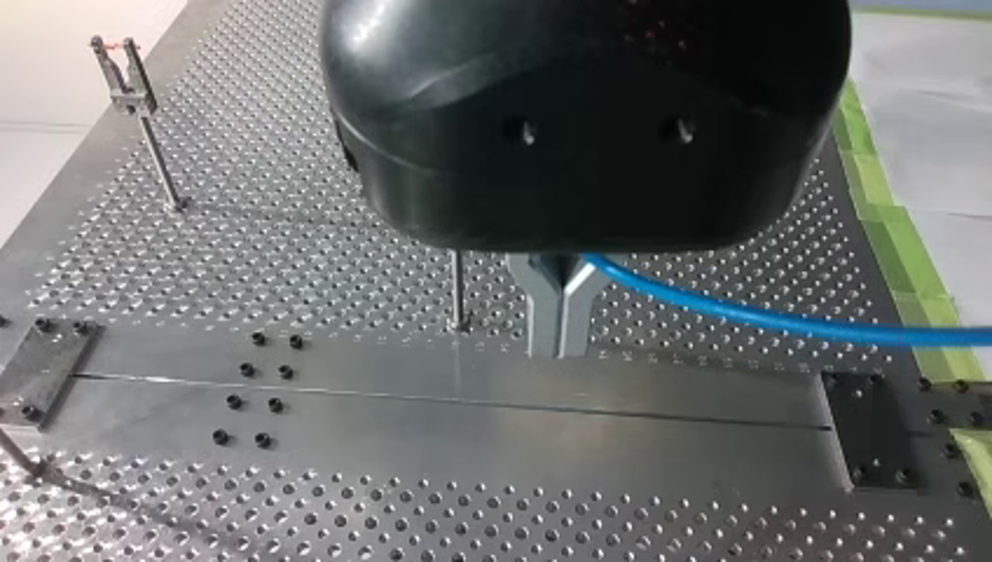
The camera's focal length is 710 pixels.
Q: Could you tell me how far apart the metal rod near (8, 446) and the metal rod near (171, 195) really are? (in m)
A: approximately 0.281 metres
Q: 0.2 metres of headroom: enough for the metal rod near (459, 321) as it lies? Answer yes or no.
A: yes
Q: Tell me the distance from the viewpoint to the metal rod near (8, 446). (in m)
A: approximately 0.465 metres
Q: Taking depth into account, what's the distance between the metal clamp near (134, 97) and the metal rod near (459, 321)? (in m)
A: approximately 0.322 metres
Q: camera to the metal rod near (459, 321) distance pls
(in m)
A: approximately 0.589 metres
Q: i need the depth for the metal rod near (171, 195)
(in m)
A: approximately 0.669 metres
